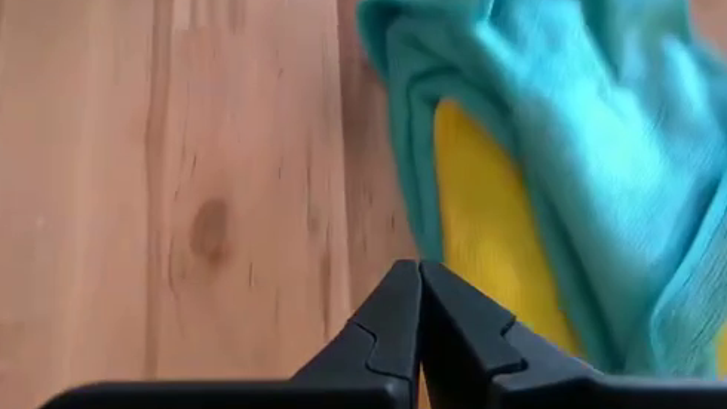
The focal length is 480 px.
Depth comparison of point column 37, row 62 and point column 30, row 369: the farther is point column 37, row 62.
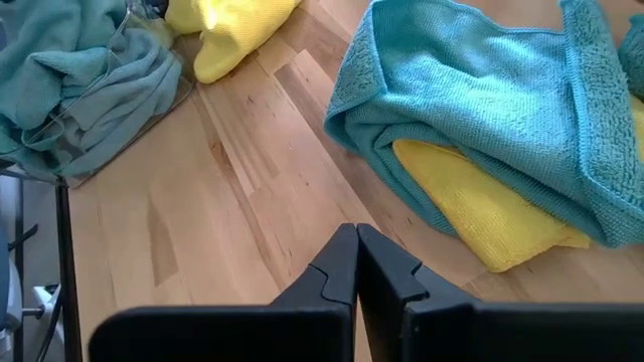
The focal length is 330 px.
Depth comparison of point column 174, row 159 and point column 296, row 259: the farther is point column 174, row 159.
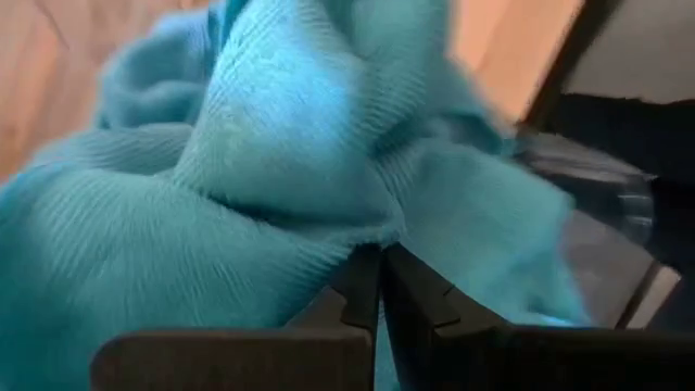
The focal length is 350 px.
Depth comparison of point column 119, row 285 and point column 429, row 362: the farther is point column 119, row 285.
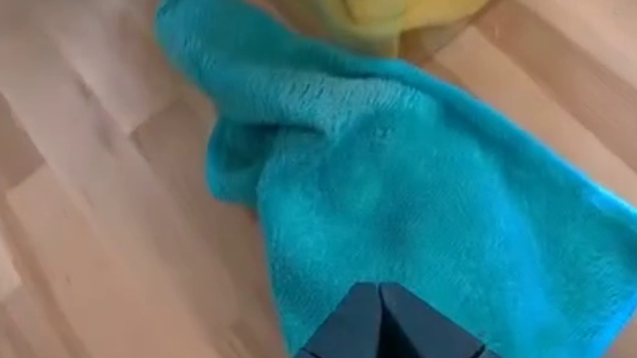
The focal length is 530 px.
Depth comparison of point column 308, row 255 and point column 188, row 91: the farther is point column 188, row 91.
